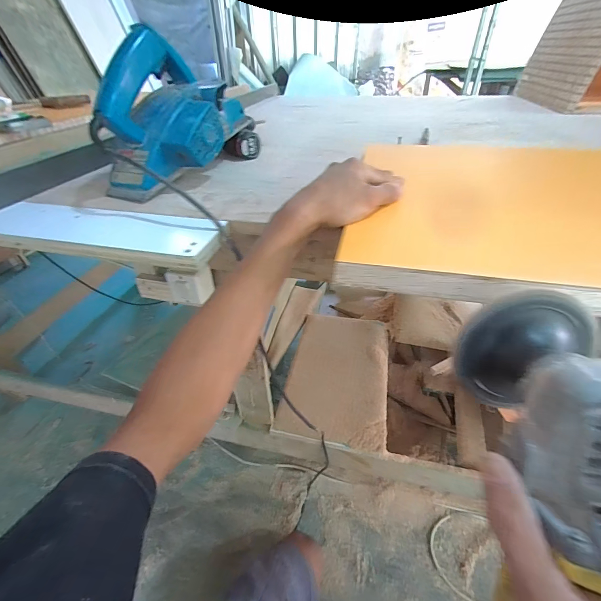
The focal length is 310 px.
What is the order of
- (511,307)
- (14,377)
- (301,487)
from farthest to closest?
(14,377) > (301,487) > (511,307)

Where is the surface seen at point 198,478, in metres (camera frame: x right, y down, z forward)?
(-0.288, 0.501, 0.882)

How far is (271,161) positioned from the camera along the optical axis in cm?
55.7

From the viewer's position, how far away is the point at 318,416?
2.680 ft

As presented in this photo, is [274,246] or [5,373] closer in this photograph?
[274,246]

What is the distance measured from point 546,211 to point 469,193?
12.0cm

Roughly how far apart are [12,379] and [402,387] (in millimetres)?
1351

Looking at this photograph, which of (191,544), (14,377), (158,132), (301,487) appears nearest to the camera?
(158,132)

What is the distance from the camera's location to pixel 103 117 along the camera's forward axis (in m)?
0.374

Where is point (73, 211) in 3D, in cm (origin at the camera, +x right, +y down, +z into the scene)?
(-29.4, -11.6, 40.4)

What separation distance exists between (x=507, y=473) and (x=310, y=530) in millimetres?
816

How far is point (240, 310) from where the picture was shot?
0.290 meters

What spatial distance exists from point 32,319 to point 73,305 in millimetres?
146

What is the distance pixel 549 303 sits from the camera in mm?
203

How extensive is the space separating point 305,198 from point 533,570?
295 mm

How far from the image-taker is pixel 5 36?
5.197ft

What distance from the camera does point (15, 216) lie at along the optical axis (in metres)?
0.387

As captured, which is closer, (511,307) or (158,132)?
(511,307)

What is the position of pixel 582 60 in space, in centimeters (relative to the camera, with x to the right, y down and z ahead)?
(75.3, -64.1, 83.6)

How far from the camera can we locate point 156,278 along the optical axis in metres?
0.569

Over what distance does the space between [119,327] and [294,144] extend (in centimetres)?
120.9

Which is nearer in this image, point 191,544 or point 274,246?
point 274,246

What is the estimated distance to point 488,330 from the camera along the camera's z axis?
8.15 inches
